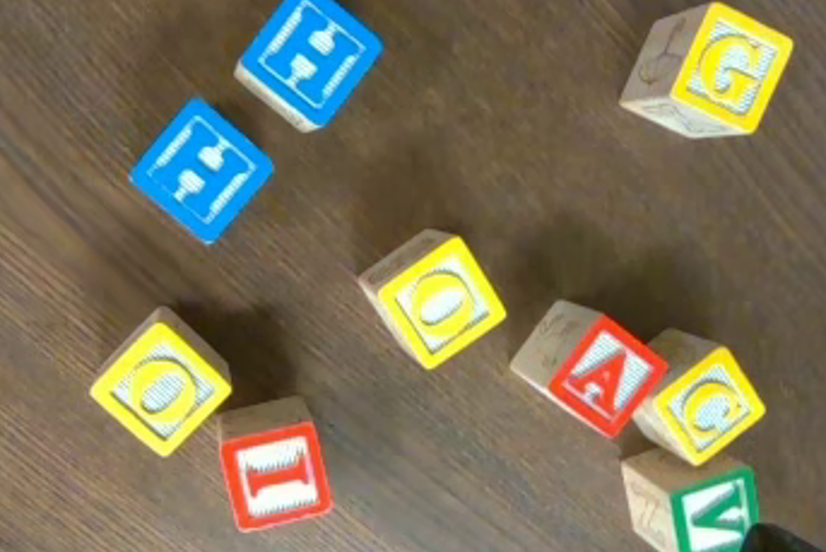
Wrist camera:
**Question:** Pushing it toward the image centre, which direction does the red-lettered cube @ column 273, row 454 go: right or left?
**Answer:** right

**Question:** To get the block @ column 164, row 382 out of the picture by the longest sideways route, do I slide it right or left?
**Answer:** right

